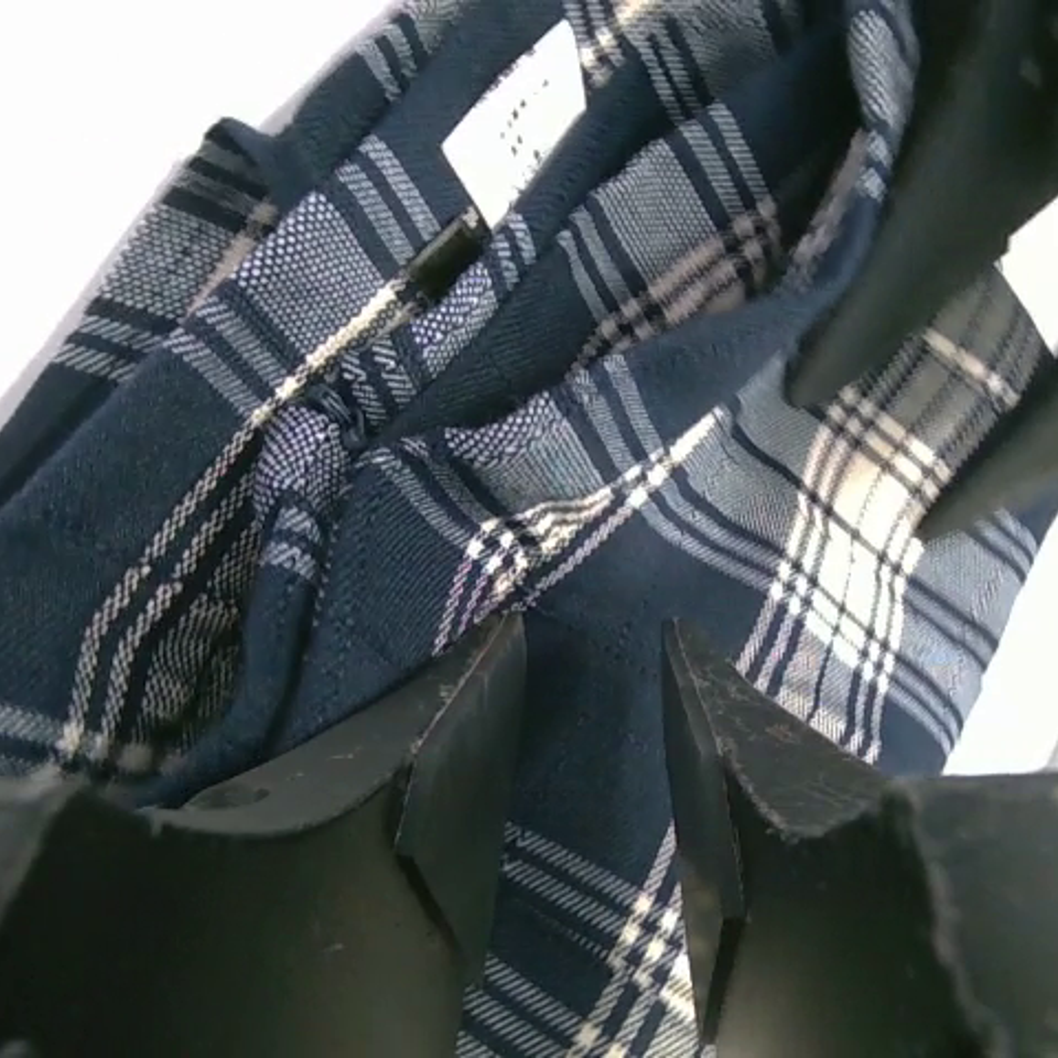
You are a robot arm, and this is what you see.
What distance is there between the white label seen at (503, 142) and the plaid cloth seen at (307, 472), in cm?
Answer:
~6.2 cm.
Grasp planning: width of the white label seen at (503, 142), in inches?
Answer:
~0.5 in.
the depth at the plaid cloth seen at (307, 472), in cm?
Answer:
~12.1 cm.
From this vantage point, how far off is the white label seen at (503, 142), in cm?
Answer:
~13.7 cm.
